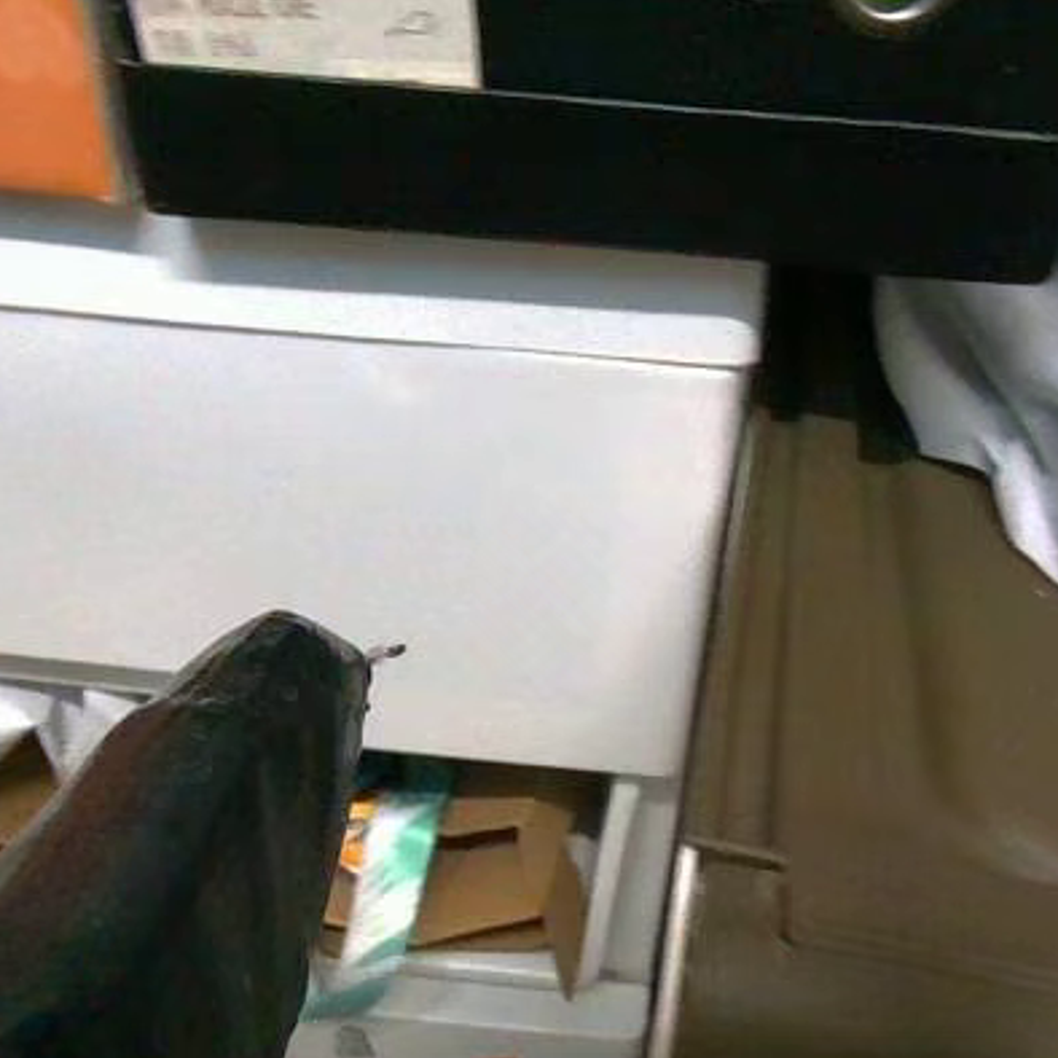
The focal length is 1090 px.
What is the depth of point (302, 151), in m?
0.237
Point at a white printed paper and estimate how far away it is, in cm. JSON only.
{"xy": [310, 33], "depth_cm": 22.2}
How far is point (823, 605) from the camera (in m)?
0.239
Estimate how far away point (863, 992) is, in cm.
14.7
